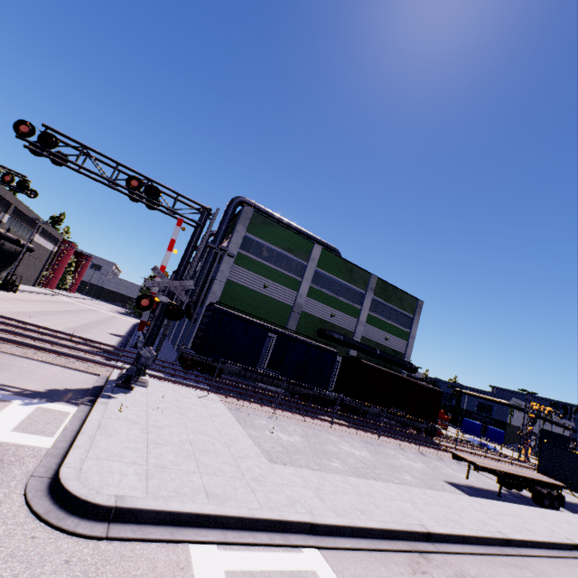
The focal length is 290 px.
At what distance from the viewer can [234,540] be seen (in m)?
5.45

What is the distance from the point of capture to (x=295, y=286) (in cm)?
2880

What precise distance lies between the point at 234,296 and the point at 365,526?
20.7 meters

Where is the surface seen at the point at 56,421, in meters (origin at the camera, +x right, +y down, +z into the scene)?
(-6.25, 3.56, 7.77)

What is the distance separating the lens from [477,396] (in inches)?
2815

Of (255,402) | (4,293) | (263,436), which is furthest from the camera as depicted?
(4,293)

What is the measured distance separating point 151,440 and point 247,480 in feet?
9.38

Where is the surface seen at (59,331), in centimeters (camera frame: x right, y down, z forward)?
(-1475, 275, 1855)

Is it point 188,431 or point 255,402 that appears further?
point 255,402

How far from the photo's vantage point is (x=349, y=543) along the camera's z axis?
6.64 meters

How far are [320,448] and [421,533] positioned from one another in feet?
22.7

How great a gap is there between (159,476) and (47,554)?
7.94ft

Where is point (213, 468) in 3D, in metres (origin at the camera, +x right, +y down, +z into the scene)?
(-1.97, 4.69, 7.56)

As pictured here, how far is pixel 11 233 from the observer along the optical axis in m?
39.6

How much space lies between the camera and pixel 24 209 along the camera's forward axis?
3975 cm

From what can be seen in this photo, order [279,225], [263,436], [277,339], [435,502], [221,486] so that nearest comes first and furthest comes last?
[221,486] < [435,502] < [263,436] < [277,339] < [279,225]

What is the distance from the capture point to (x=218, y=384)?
1847 centimetres

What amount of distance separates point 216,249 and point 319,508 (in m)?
21.2

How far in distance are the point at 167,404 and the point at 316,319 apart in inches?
775

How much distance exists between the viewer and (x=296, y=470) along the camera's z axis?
9352 millimetres

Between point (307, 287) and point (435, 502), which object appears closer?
point (435, 502)

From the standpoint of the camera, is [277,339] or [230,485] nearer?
[230,485]

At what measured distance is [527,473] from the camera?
744 inches
